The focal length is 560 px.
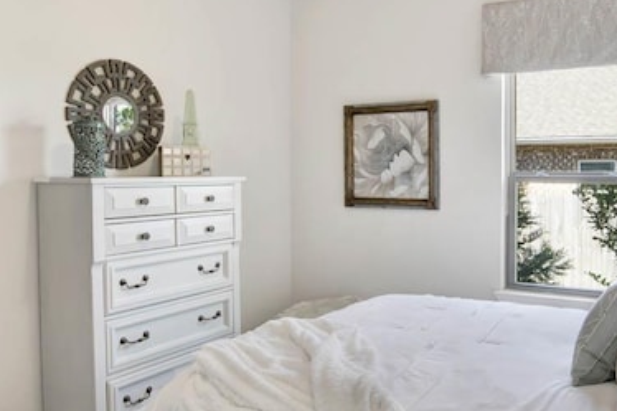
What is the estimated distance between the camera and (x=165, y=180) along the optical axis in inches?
113

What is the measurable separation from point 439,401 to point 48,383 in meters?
2.09

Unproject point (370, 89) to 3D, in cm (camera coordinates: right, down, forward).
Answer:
(45, -82, 393)

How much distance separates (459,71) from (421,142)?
531 mm

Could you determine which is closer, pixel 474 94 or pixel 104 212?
pixel 104 212

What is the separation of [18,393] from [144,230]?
0.93m

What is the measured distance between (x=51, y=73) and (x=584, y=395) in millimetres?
2709

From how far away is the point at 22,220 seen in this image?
283 centimetres

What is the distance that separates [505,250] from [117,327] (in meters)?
2.27

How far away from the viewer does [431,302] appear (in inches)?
99.9

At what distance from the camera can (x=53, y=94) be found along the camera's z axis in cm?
292

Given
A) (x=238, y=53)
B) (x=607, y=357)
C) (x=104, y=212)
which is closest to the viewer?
(x=607, y=357)

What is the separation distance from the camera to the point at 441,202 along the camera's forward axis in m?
3.67

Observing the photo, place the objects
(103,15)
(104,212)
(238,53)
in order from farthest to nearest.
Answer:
(238,53)
(103,15)
(104,212)

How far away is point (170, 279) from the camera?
2926mm

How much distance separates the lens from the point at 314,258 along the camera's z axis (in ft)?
14.0

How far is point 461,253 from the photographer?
3.61 meters

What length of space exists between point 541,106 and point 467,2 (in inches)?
33.0

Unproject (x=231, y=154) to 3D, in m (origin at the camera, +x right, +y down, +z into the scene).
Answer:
(-0.49, -0.34, 3.84)

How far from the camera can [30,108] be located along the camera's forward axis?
2.84 metres

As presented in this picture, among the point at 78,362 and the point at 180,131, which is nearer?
the point at 78,362

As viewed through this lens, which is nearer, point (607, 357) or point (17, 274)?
point (607, 357)

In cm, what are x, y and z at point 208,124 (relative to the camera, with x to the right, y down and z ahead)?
(-61, -52, 368)
